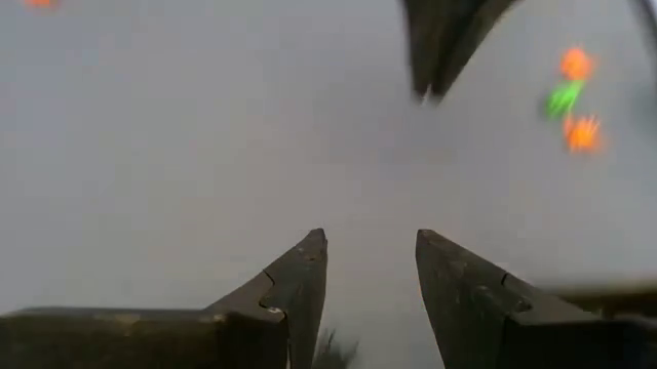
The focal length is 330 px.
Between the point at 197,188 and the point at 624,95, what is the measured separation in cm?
35.3

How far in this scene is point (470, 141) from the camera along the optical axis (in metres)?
0.25

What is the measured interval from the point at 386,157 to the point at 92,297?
8.06 inches

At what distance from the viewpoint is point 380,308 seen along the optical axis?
0.20 meters

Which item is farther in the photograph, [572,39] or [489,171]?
[572,39]

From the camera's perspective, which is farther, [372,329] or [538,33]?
[538,33]

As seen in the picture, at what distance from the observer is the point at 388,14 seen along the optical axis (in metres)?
0.30

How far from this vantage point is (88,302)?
0.19 m

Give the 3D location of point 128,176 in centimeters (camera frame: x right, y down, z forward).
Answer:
(-13.7, -0.8, 22.3)

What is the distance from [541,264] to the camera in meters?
0.22

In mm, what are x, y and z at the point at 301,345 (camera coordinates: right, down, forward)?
(-6, 33, 70)

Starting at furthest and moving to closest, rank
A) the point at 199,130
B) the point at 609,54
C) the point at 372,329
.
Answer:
the point at 609,54 > the point at 199,130 > the point at 372,329

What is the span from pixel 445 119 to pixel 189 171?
0.19 m

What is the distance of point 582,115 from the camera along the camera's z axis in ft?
0.88

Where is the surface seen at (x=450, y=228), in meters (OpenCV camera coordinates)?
(0.080, 0.027, 0.223)

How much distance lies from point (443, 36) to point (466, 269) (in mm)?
140

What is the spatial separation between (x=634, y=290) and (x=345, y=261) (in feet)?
0.62

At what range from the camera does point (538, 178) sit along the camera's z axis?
0.24 metres

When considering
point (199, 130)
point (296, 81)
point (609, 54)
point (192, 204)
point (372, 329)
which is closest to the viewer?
point (372, 329)

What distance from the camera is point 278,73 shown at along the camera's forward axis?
26.6 centimetres

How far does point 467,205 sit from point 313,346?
7.07 inches

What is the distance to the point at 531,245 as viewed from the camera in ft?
0.73

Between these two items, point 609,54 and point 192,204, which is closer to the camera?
point 192,204
